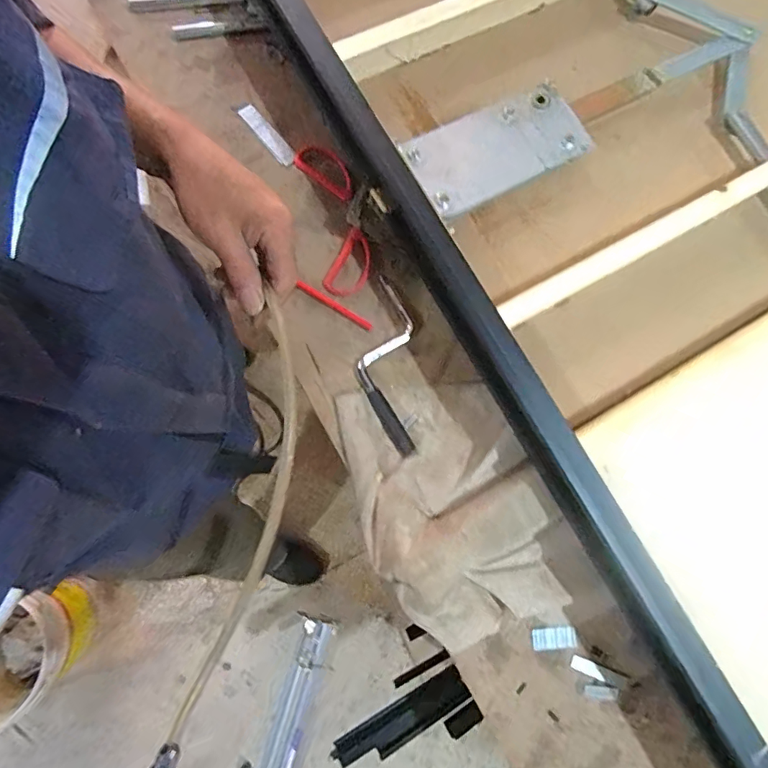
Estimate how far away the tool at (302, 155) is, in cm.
66.7
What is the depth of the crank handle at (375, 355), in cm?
61.3
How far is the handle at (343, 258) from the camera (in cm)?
63.9
